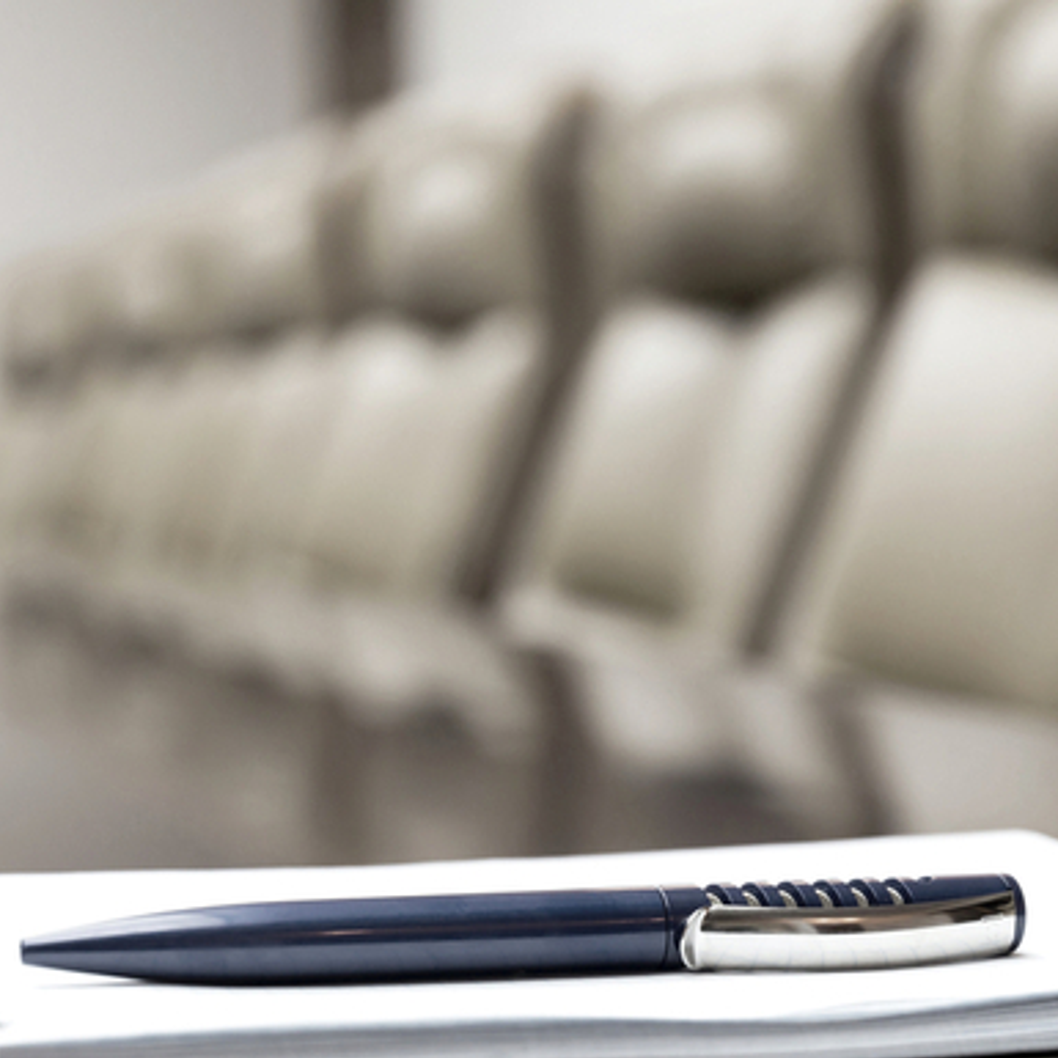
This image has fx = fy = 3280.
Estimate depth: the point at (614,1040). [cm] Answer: 44.9 centimetres
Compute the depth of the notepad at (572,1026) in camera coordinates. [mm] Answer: 448 millimetres
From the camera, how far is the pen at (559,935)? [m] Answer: 0.472 metres
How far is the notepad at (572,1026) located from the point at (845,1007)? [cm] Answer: 4.2 centimetres
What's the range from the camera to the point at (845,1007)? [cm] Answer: 46.4 centimetres
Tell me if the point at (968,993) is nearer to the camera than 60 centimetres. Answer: yes
